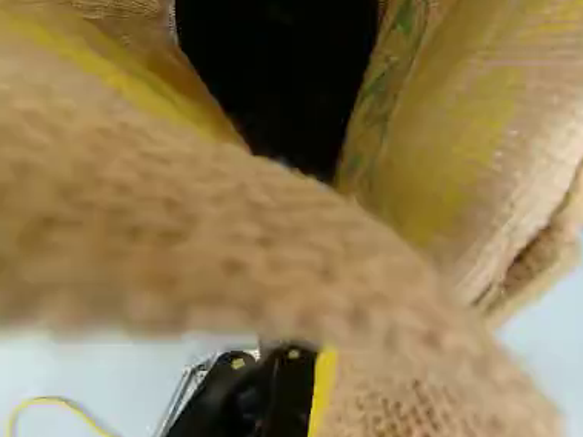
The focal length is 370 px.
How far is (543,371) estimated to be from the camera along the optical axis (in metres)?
0.915

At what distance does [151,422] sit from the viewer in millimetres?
1053

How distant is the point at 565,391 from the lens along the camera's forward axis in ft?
3.073

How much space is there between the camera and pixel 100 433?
3.543ft

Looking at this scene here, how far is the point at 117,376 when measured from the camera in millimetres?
1013

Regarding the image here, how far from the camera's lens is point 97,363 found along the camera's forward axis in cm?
100.5

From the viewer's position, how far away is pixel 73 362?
1010mm

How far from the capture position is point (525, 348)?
0.899 metres
